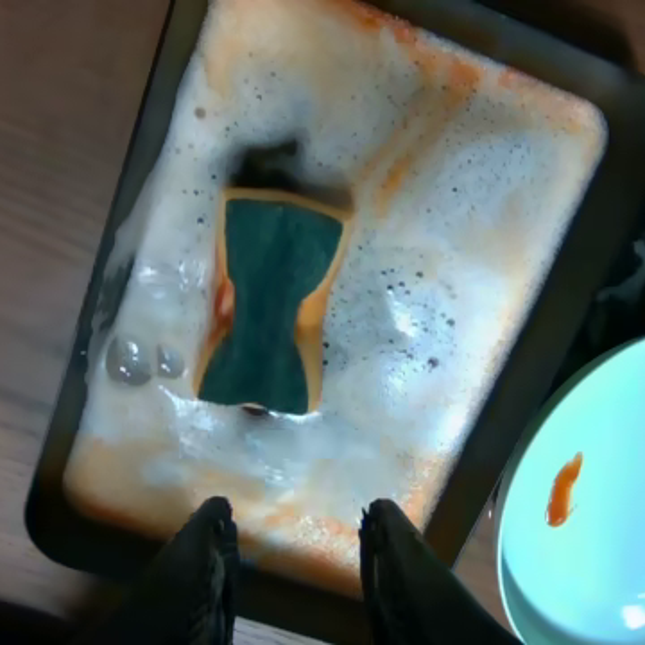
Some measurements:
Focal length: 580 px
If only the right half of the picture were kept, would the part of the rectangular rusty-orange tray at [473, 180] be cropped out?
no
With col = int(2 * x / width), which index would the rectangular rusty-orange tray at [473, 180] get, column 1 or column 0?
column 1
